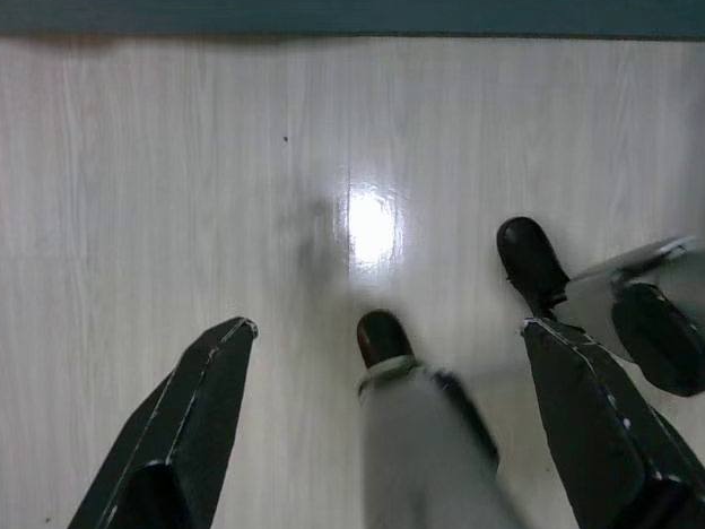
**Depth to the surface at (607, 242), please. (in cm)**
63.0

**Please verify whether the lens is less than 200 cm from the pale wood floor at (162, 162).**
Yes.

**Is the surface at (624, 395) located more distant from the camera compared to the surface at (628, 231)?**
No.

**Give me the range from the camera to the surface at (261, 382). (in cm)**
65.8

**Find the distance between the surface at (568, 192) and the camera. (in cm)**
62.7

